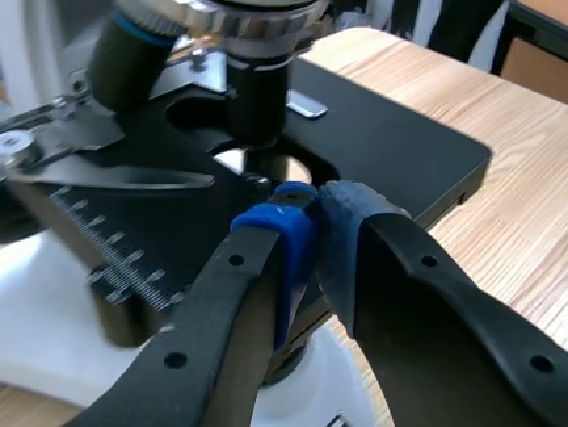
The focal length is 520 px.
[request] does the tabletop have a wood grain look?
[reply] Yes, it has a light wood grain.
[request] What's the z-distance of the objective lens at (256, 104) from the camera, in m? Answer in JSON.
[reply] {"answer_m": 0.164}
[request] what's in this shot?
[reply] A robot gripper with its blue-tipped fingers held together in front of a microscope's black stage, on a light wood table.
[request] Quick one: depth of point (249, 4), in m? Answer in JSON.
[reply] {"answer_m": 0.132}
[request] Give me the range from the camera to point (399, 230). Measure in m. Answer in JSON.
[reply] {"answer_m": 0.103}
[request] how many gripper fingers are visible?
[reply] Two fingers
